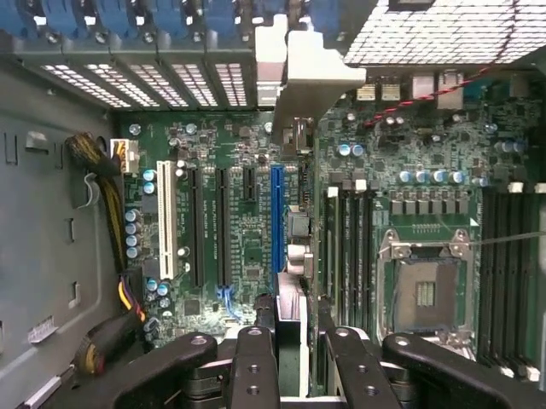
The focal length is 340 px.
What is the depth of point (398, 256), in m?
0.254
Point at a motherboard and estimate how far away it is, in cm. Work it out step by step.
Position in the image: (217, 193)
Edges: (126, 221), (535, 221)
Size in pixels = 535 - 126 = 409 px
Real size ~ 31.2 cm
Depth = focal length * real size / size in pixels = 340 * 31.2 / 409 = 25.9 cm
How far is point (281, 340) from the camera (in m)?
0.119
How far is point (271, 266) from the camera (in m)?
0.256
